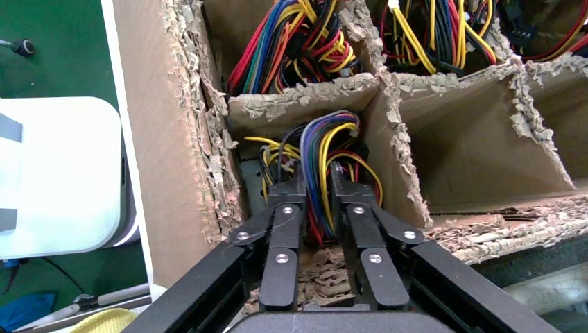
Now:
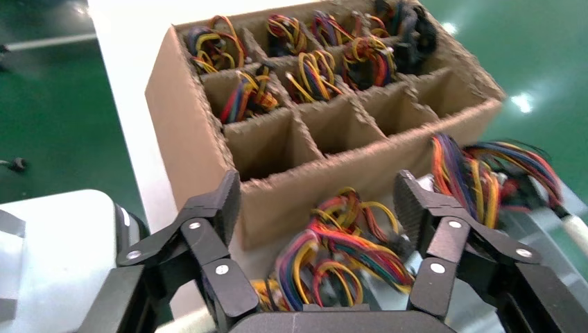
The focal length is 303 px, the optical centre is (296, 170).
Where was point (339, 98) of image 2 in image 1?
[488, 73]
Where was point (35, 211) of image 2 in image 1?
[33, 113]
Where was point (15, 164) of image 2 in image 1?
[20, 47]
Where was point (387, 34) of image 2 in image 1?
out of view
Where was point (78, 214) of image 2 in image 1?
[80, 124]
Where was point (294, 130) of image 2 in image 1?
[378, 130]
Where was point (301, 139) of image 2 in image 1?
[390, 156]
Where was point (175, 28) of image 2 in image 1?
out of view
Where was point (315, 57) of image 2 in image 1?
out of view
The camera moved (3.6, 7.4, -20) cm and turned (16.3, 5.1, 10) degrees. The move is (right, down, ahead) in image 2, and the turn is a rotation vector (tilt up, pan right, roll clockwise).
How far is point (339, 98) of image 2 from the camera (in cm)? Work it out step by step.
In image 1: (488, 73)
Lens distortion: small
Without the rotation = (488, 73) rotated by (-16.3, -5.1, -10) degrees = (432, 138)
Disparity in x = 432 - 339 = 93 px
Pixels from centre = 432 - 296 = 136 px
Depth = (focal length × move right - pixels from centre × move ahead) / disparity = (303 × 3.6 - 136 × (-20)) / 93 = (1090.8 - (-2720)) / 93 = 3810.8 / 93 = 41.0 cm
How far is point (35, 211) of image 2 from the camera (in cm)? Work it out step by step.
In image 1: (33, 113)
Lens distortion: small
Without the rotation = (33, 113) rotated by (-16.3, -5.1, -10) degrees = (-20, 252)
Disparity in x = -20 - 35 = -55 px
Pixels from centre = -20 - 296 = -316 px
Depth = (focal length × move right - pixels from centre × move ahead) / disparity = (303 × 3.6 - (-316) × (-20)) / (-55) = (1090.8 - 6320) / (-55) = -5229.2 / (-55) = 95.1 cm
